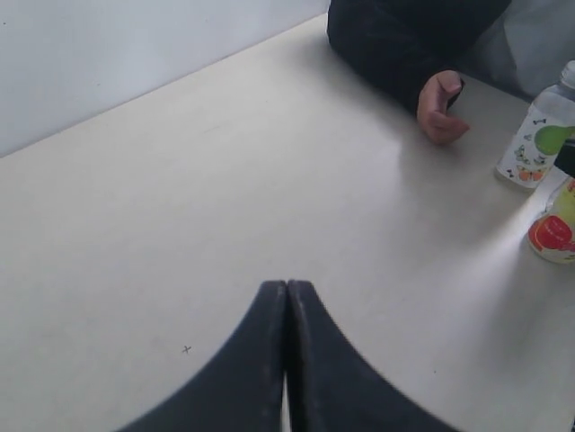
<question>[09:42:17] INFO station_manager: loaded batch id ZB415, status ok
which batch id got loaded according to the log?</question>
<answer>the batch id is ZB415.</answer>
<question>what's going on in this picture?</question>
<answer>a dark gripper is over a mostly empty white table, with someone's hand and dark sleeve at the far edge and a couple of fruit-decorated containers off to the right.</answer>
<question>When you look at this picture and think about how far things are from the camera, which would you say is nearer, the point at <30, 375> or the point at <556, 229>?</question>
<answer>point at <30, 375></answer>
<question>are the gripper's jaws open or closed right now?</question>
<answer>they look closed</answer>
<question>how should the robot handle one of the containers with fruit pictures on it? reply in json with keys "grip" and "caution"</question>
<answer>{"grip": "hold it gently around the sides and keep it upright", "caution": "don't squeeze too hard, and watch out for the person's hand nearby"}</answer>
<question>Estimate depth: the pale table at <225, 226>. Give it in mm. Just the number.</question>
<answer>550</answer>
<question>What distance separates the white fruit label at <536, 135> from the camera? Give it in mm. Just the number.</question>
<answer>573</answer>
